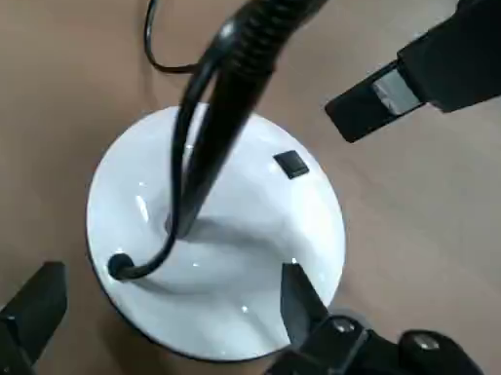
where's the small black switch from the tool tip, lateral vertical and depth
Answer in a sentence.
I'd say 6.3 centimeters to the right, 3.2 centimeters up and 7.1 centimeters forward.
